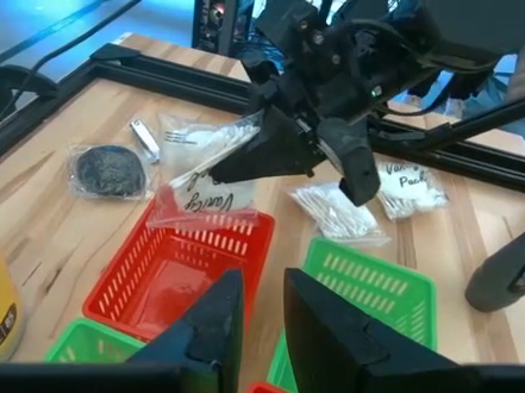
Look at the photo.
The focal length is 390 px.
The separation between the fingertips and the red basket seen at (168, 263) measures 27 centimeters.
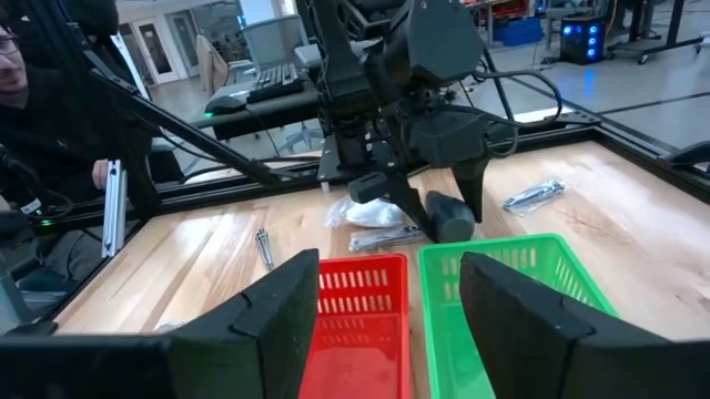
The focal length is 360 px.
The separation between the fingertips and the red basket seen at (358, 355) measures 21 centimeters.
